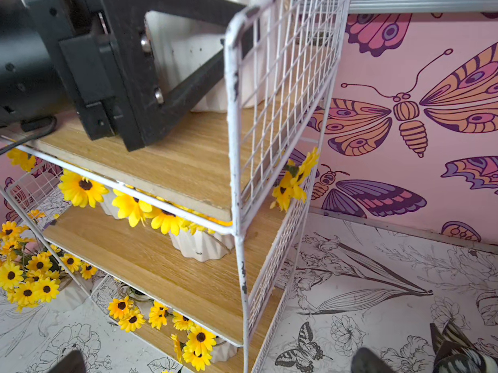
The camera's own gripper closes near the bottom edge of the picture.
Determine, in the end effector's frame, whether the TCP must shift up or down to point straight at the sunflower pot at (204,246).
Down.
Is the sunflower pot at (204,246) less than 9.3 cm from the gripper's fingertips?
No.
